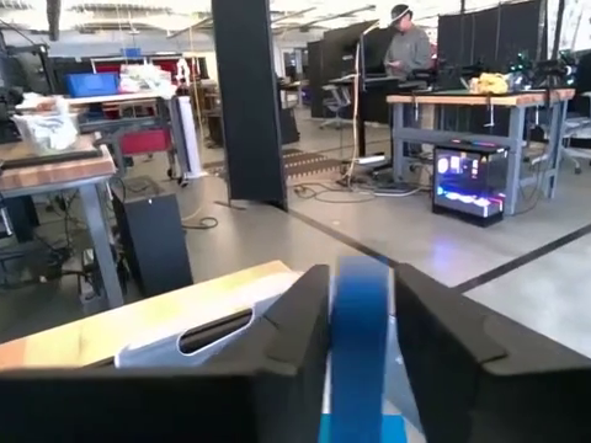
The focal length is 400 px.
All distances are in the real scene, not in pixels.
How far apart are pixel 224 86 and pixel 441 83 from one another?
1.767 meters

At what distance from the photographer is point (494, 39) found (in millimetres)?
3322

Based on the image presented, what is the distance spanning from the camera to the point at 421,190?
3.419m

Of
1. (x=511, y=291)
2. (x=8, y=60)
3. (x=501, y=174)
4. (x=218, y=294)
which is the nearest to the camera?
(x=218, y=294)

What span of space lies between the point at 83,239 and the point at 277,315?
100.82 inches

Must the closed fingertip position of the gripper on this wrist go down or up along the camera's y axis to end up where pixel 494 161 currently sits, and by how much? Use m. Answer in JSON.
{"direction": "up", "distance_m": 0.408}

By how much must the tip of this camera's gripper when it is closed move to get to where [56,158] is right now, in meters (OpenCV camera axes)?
(-0.863, -0.244, 1.353)

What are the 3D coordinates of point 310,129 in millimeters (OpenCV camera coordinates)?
(233, -1354, 5918)

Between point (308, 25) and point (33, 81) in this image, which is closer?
point (33, 81)

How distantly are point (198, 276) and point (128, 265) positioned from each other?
36.5cm

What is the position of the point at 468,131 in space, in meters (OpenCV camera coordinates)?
(1.318, -0.690, 2.976)

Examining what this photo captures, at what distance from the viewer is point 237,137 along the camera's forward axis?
3.416m

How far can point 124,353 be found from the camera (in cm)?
23.9

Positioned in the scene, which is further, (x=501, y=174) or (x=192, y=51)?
(x=192, y=51)

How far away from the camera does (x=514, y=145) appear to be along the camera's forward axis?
2560mm

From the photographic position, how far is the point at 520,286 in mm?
1870

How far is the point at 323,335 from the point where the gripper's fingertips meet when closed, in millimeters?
29

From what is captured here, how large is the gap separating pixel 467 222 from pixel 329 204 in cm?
108.2

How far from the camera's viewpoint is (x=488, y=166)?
8.347 feet

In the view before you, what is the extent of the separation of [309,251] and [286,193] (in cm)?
105.7

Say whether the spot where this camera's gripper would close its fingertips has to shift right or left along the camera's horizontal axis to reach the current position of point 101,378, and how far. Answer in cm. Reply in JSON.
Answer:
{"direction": "left", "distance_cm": 3.4}

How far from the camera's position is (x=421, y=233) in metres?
2.569

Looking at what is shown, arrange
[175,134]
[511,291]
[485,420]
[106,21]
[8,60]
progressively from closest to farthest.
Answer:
[485,420], [511,291], [8,60], [175,134], [106,21]

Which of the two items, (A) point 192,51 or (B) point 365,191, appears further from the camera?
(A) point 192,51

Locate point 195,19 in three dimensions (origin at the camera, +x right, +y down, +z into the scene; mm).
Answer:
(-1246, -2529, 5058)

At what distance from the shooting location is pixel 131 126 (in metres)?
3.592

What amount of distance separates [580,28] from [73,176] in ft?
13.633
